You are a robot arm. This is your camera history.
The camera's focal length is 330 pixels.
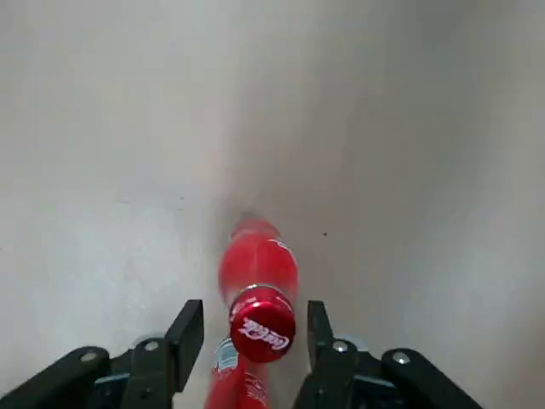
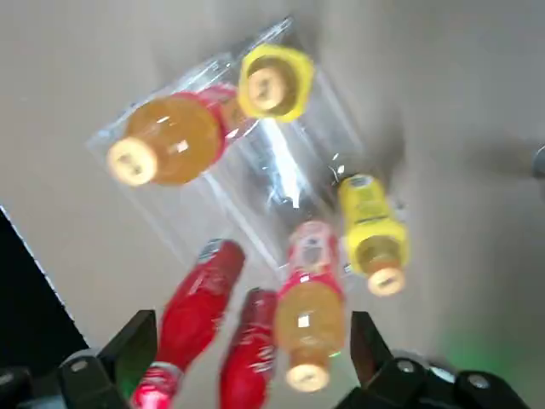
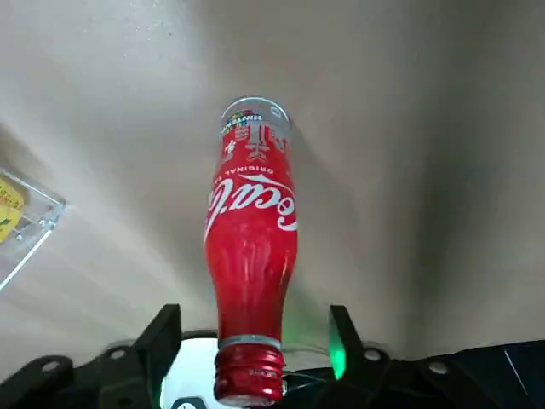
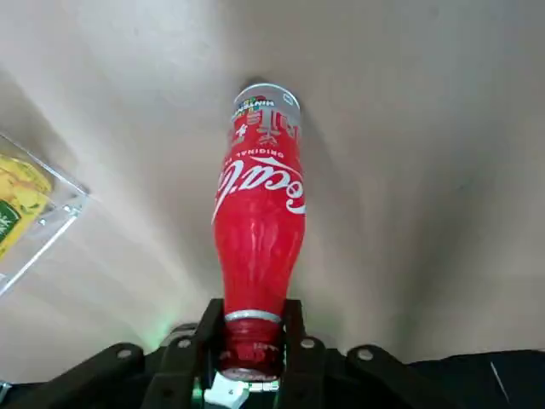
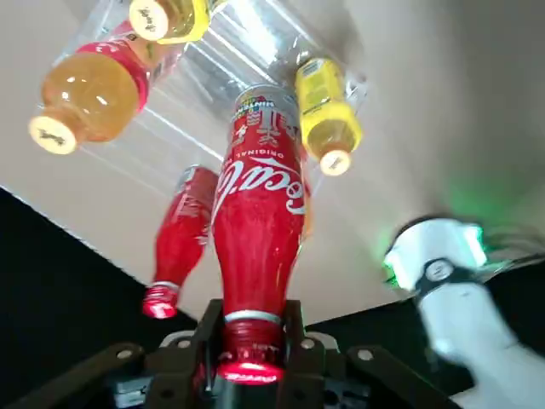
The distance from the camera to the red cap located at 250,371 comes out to 123 mm.
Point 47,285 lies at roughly 664 mm from the camera.
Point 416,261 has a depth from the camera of 642 mm.
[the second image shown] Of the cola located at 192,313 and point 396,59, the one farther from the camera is point 396,59.
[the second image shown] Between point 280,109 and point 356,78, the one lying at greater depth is point 356,78.
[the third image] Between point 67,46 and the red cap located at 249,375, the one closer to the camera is the red cap located at 249,375.
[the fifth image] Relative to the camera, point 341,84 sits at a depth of 410 mm.
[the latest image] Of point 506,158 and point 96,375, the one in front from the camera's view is point 96,375.
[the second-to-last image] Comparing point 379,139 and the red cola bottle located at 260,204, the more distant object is point 379,139.
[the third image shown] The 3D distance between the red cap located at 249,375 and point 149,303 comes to 385 mm.
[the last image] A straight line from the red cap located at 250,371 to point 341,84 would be 371 mm long.
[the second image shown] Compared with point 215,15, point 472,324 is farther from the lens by 133 mm.
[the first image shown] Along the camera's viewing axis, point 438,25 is 309 mm out.
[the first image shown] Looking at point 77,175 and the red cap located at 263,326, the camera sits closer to the red cap located at 263,326.
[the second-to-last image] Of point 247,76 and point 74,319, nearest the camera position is point 247,76.
